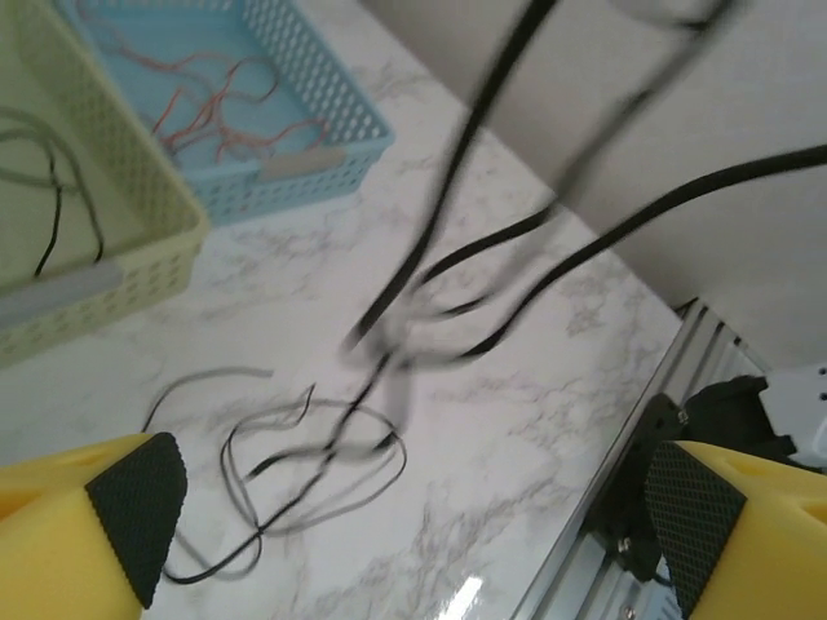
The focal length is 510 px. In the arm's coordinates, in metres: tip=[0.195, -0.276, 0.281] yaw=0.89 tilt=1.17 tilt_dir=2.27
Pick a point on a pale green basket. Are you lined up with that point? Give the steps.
Pale green basket: at (56, 309)
Spot straight below the gripper: (231, 598)
Offset right in the image ≈ -0.129 m
Offset up in the image ≈ 0.123 m
Image right, in the arm's axes = (cos(yaw), sin(yaw)) = (cos(0.89), sin(0.89)) = (0.629, 0.777)
Image up, in the arm's axes = (-sin(yaw), cos(yaw)) = (-0.777, 0.629)
Move = offset right × image right + offset up × image up = -0.129 × (0.629, 0.777) + 0.123 × (-0.777, 0.629) = (-0.177, -0.023) m
New position = tip + move = (0.195, -0.276) + (-0.177, -0.023) = (0.018, -0.299) m
Length of the move = √((-0.177)² + (-0.023)²) = 0.178 m
Lined up (within 0.02 m)? 0.178 ≥ 0.02, so no
